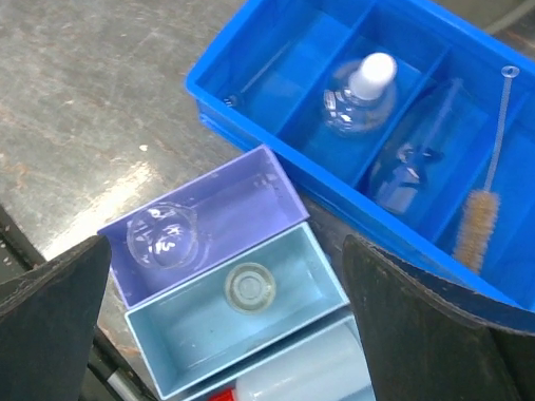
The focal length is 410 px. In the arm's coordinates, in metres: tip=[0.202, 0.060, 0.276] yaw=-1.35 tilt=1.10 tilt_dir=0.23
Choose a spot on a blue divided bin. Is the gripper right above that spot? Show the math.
Blue divided bin: at (322, 11)
Going straight down, the gripper lands at: (231, 272)
Gap right in the image ≈ 0.100 m
Gap up in the image ≈ 0.287 m
Image right, in the arm's axes = (cos(yaw), sin(yaw)) = (cos(-1.35), sin(-1.35)) = (0.219, -0.976)
Image up, in the arm's axes = (-sin(yaw), cos(yaw)) = (0.976, 0.219)
Move = gap right · image right + gap up · image up = 0.100 · (0.219, -0.976) + 0.287 · (0.976, 0.219) = (0.302, -0.035) m
Target = tip + move = (0.202, 0.060) + (0.302, -0.035) = (0.504, 0.025) m
Distance to move = √(0.302² + (-0.035)²) = 0.304 m
Lined up (within 0.02 m)? 0.304 ≥ 0.02, so no
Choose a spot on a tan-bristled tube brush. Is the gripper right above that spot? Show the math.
Tan-bristled tube brush: at (481, 209)
Going straight down, the gripper lands at: (231, 272)
Gap right in the image ≈ 0.225 m
Gap up in the image ≈ 0.055 m
Image right, in the arm's axes = (cos(yaw), sin(yaw)) = (cos(-1.35), sin(-1.35)) = (0.219, -0.976)
Image up, in the arm's axes = (-sin(yaw), cos(yaw)) = (0.976, 0.219)
Move = gap right · image right + gap up · image up = 0.225 · (0.219, -0.976) + 0.055 · (0.976, 0.219) = (0.103, -0.208) m
Target = tip + move = (0.202, 0.060) + (0.103, -0.208) = (0.305, -0.148) m
Distance to move = √(0.103² + (-0.208)²) = 0.232 m
Lined up (within 0.02 m)? 0.232 ≥ 0.02, so no
